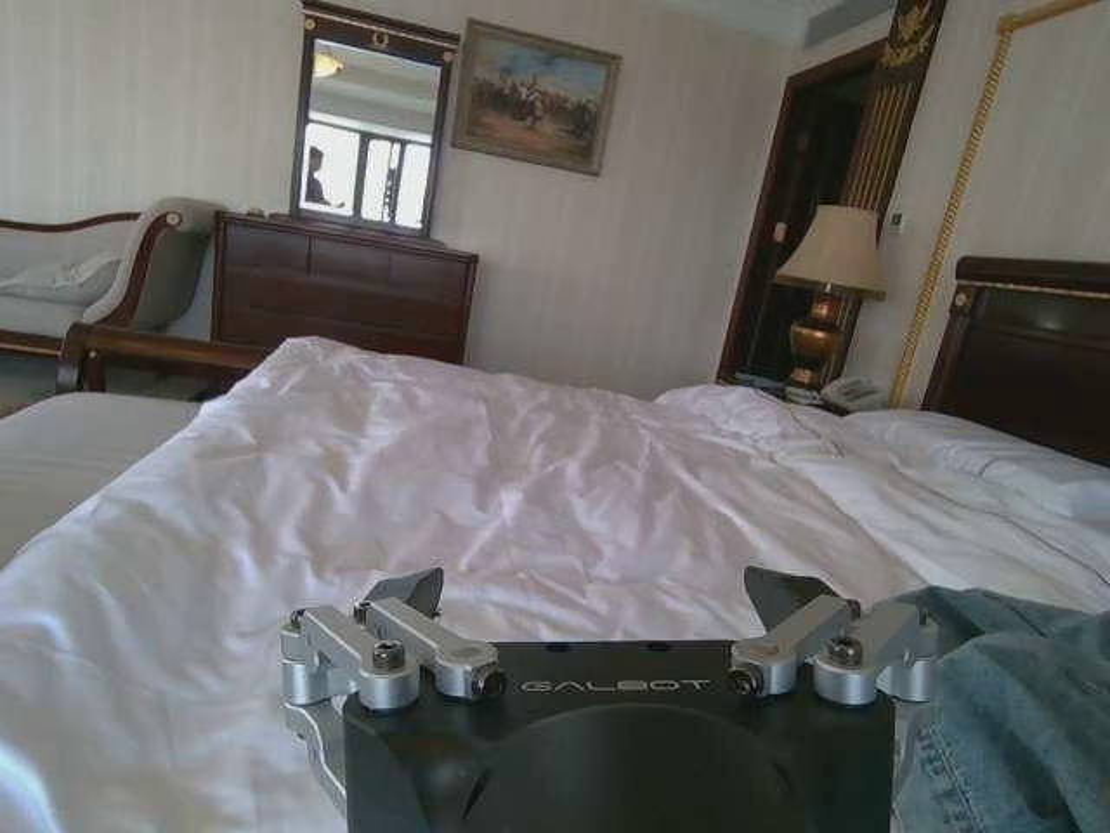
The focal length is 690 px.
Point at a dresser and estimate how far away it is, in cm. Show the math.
Position in the image: (384, 294)
Opposite edges: (214, 276), (471, 298)
Size in the image = √((471 - 214)² + (298 - 276)²) = 258 px
True size ≈ 110.9 cm
Distance = focal length · true size / size in the image = 690 · 110.9 / 258 = 296.6 cm
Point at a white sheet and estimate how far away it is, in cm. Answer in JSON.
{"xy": [580, 512], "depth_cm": 93.4}
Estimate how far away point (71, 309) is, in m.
2.645
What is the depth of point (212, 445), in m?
0.884
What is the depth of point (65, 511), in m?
1.025
